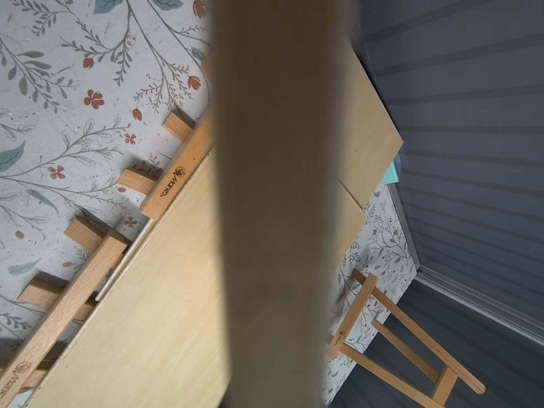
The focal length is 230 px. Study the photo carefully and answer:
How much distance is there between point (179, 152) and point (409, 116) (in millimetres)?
409

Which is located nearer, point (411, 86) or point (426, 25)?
point (426, 25)

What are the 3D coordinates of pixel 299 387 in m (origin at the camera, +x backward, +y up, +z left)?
(-0.065, -0.049, -0.008)

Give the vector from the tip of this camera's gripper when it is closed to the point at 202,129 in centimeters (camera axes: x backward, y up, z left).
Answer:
(-14.9, 12.5, 7.4)

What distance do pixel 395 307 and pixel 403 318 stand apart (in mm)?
22

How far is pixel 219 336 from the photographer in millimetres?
328

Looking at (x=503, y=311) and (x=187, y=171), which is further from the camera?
(x=503, y=311)

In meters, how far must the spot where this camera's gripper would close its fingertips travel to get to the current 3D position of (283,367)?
0.027

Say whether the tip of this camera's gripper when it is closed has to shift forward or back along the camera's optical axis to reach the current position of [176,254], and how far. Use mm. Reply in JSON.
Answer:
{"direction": "forward", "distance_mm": 175}

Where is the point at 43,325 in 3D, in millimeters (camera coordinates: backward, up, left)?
(-212, -107, 215)

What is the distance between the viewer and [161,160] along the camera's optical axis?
0.276 m

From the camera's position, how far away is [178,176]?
0.804ft

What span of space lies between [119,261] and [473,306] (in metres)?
0.870

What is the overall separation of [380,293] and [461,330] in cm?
35.3

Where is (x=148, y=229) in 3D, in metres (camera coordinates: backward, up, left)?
(-0.255, -0.027, 0.139)

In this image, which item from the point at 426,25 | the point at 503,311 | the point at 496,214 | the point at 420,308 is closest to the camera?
the point at 426,25

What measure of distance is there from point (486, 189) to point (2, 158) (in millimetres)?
670

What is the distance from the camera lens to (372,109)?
0.379 meters

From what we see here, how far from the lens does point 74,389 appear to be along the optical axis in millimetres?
247

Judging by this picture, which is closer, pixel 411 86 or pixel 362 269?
pixel 411 86

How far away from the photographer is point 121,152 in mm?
254

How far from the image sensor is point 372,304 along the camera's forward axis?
2.063 feet

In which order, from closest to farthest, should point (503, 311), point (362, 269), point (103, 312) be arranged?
point (103, 312), point (362, 269), point (503, 311)

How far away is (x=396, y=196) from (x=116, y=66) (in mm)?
583

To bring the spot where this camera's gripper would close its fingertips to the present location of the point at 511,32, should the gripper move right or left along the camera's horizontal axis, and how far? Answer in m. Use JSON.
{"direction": "right", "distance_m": 0.274}

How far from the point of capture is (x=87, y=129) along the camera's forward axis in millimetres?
234

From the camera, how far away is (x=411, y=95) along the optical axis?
0.397 m
